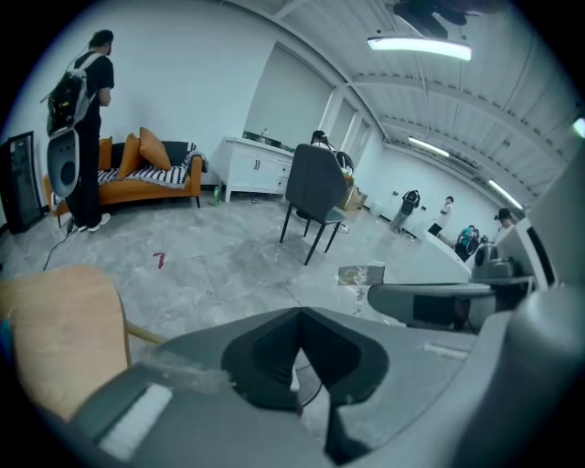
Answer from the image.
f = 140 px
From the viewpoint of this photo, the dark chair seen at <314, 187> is 2.6 ft away.
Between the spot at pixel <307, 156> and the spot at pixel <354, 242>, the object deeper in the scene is the spot at pixel <354, 242>.
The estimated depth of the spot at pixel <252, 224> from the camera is 4.5 ft.
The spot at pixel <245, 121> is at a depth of 4.9 ft.
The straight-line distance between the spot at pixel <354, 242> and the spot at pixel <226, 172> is 6.2 ft.
